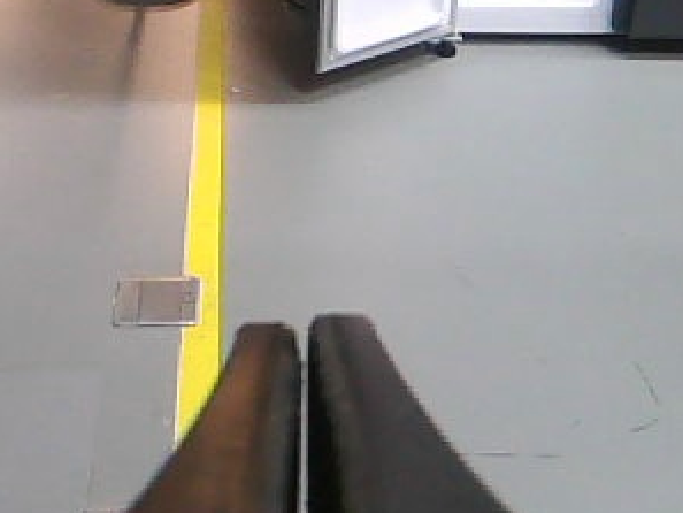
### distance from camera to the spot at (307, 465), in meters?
0.113 m

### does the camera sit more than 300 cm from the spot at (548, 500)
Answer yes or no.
No

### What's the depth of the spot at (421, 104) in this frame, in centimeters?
218.2 cm

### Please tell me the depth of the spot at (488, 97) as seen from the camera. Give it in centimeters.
221.3 cm

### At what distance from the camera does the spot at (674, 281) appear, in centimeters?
172.8 cm

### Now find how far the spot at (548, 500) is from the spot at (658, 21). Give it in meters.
1.345 m

